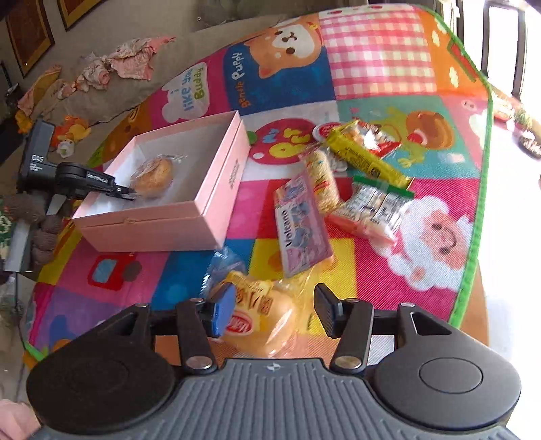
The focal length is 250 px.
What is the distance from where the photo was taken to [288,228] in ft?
0.776

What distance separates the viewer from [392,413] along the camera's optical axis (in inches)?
1.49

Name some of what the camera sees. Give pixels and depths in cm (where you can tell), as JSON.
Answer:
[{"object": "long cracker stick pack", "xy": [322, 179], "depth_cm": 26.7}, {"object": "yellow bagged snack", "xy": [260, 321]}, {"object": "yellow bar wrapper", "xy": [365, 158], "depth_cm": 28.4}, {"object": "green-edged clear pack", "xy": [378, 202]}]

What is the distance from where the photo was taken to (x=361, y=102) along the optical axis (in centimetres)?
38.6

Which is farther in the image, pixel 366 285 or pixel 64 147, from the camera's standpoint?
pixel 64 147

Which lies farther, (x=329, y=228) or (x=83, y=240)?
(x=83, y=240)

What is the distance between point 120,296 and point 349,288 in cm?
24.5

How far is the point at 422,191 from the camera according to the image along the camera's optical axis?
26.6cm

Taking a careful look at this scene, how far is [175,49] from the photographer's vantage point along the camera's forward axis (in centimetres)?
88.3

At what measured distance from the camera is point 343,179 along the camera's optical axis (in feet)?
0.995

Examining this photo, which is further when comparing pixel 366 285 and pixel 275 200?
pixel 275 200

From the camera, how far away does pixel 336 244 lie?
0.243 m

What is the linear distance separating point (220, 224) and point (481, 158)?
0.380 metres

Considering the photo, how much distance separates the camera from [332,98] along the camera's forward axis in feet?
1.320

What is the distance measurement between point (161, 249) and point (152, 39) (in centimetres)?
119.9

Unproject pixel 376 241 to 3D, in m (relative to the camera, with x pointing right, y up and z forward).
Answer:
(0.102, -0.013, 0.236)

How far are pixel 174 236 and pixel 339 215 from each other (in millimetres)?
171

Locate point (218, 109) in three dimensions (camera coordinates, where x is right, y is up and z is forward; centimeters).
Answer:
(-10.9, 23.8, 45.7)
